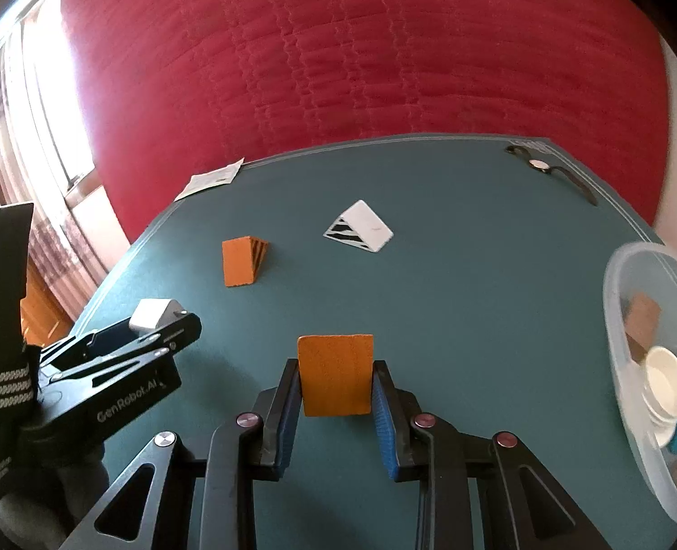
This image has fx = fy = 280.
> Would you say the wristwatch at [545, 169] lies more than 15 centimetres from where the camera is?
Yes
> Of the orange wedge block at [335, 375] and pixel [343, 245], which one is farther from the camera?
Pixel [343, 245]
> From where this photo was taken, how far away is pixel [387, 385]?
Approximately 9.7 centimetres
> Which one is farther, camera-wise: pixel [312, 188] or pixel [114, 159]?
Pixel [114, 159]
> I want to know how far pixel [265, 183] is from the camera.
Approximately 40.4 centimetres
